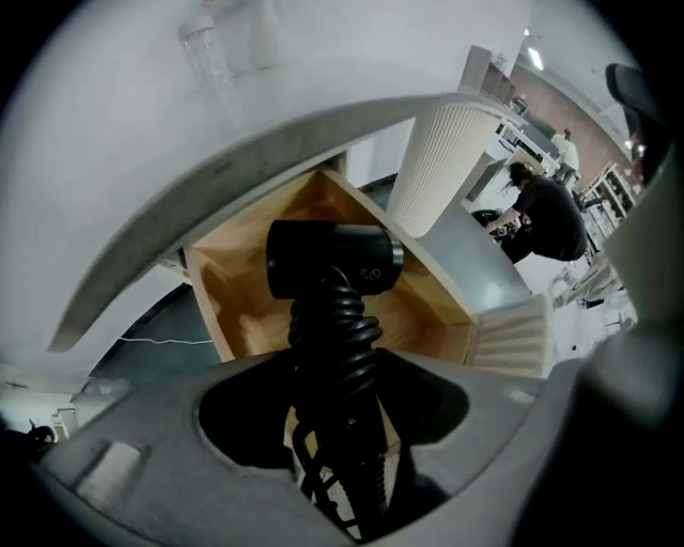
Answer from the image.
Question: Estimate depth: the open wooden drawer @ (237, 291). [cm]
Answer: 22.0 centimeters.

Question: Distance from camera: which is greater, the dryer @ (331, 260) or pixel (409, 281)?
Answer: Pixel (409, 281).

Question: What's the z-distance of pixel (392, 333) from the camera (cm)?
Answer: 22.5 centimeters.

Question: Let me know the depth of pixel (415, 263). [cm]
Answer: 17.1 centimeters.

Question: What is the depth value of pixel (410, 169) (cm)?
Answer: 55.1 centimeters.

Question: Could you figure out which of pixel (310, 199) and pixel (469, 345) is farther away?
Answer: Pixel (310, 199).

